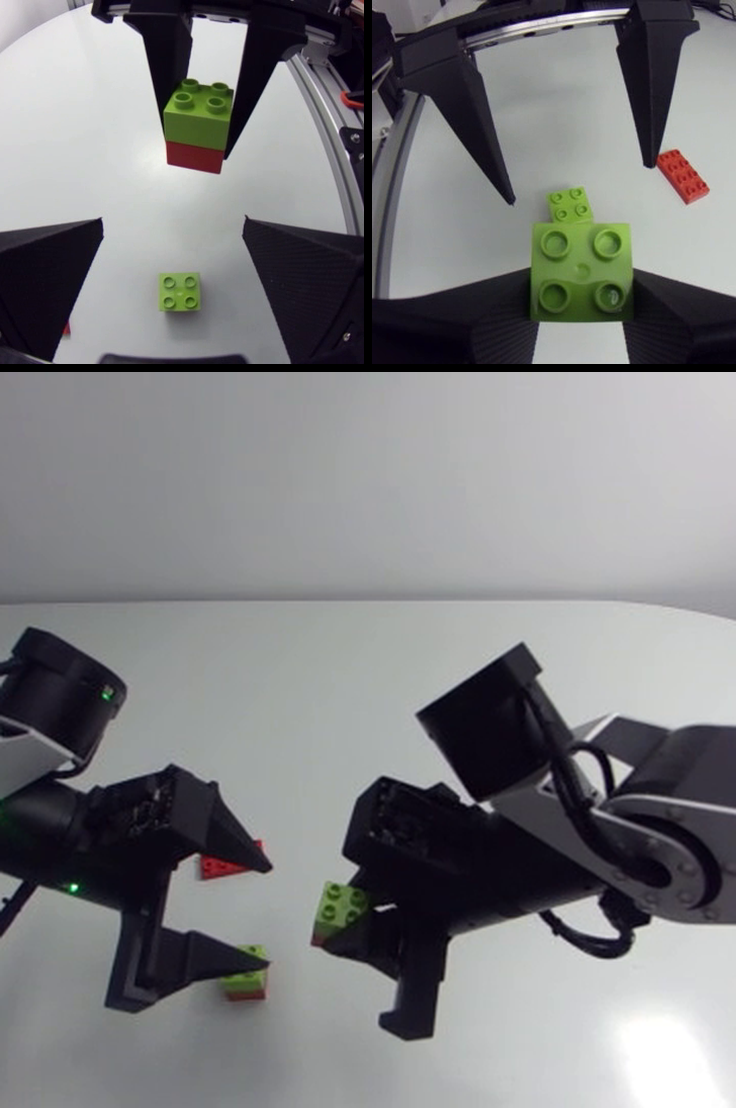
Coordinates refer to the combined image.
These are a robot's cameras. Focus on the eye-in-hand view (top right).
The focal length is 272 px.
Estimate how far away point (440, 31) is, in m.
0.093
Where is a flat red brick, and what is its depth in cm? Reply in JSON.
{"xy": [682, 175], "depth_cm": 26.8}
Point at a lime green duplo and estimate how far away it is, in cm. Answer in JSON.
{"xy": [580, 273], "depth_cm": 8.2}
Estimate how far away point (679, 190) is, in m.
0.268
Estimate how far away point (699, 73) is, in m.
0.414
